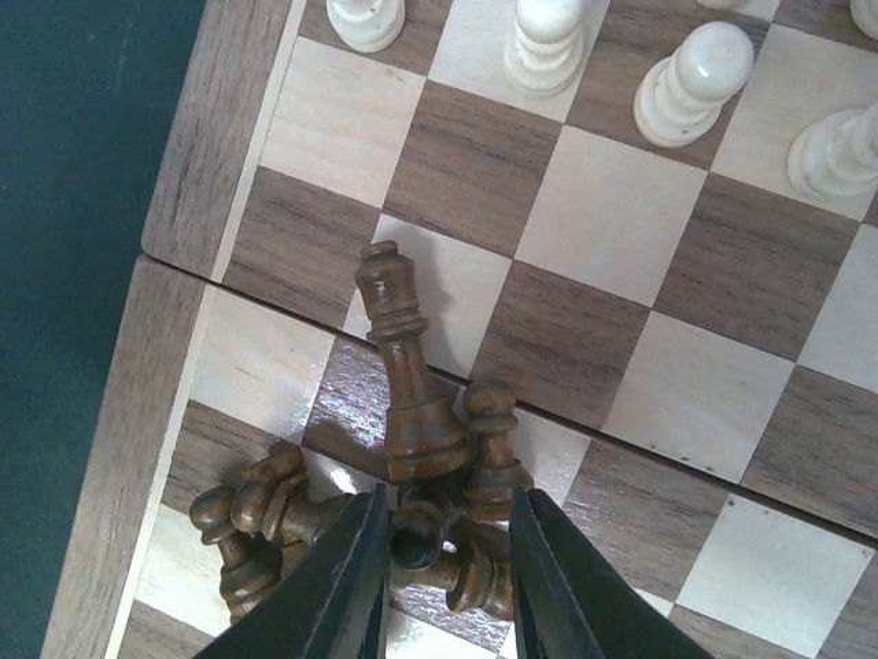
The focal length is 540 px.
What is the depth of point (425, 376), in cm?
11.0
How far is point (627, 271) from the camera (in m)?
0.111
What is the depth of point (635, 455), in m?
0.115
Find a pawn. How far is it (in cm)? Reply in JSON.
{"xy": [683, 92], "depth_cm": 8.8}
